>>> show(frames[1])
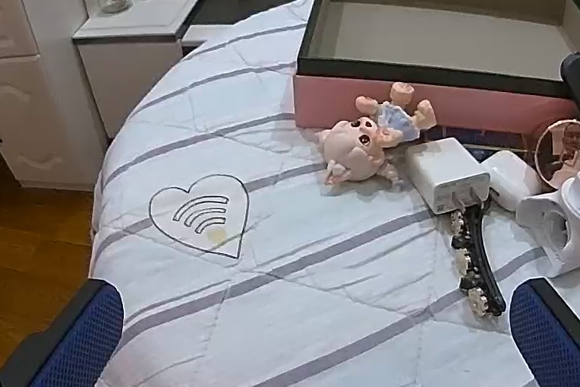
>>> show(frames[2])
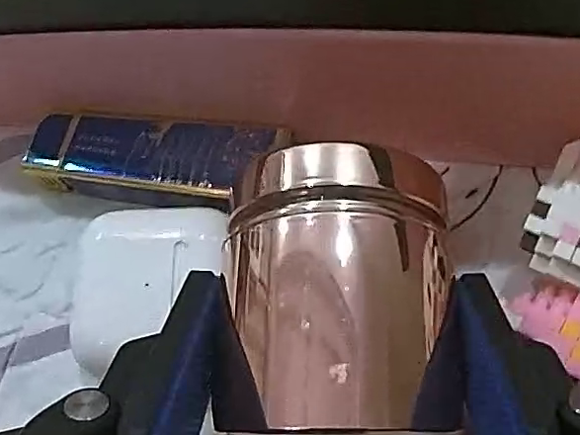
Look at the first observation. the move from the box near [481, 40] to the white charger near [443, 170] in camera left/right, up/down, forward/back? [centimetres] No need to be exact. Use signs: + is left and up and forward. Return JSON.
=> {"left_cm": 9, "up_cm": -12, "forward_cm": -16}
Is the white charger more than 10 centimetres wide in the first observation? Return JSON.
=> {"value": false}
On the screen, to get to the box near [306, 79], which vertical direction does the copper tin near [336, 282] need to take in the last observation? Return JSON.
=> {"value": "up"}
